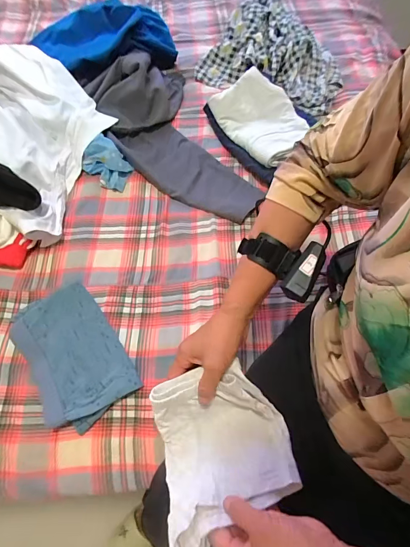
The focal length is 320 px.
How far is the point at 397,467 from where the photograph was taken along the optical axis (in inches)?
12.79

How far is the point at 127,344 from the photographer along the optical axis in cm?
53.2

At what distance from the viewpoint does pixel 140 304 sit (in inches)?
22.47

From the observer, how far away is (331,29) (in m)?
0.91

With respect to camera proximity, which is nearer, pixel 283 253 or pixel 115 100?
pixel 283 253

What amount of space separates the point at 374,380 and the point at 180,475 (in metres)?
0.24

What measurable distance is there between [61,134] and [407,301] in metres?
0.73

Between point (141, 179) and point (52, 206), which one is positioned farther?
point (141, 179)

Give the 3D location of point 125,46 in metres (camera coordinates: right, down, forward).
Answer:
(-0.189, -0.541, 0.784)

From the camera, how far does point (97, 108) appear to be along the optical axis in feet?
2.41

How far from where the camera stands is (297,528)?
0.28 m

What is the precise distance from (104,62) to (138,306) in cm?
61.8

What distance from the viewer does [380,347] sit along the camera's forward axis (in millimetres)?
267

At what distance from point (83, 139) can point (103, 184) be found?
0.401 feet

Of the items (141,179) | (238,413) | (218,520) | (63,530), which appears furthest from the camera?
(63,530)

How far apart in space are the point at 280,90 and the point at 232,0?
22.63 inches

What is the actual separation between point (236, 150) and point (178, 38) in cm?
50.2

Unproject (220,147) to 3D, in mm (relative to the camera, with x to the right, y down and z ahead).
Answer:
(35, -286, 735)

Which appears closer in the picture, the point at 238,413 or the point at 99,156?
the point at 238,413

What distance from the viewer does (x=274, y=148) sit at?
63.7 cm

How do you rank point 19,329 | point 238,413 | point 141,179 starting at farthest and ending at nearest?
point 141,179
point 19,329
point 238,413

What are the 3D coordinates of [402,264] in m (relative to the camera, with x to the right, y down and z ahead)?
(0.152, -0.006, 0.241)

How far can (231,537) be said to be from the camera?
0.30 metres
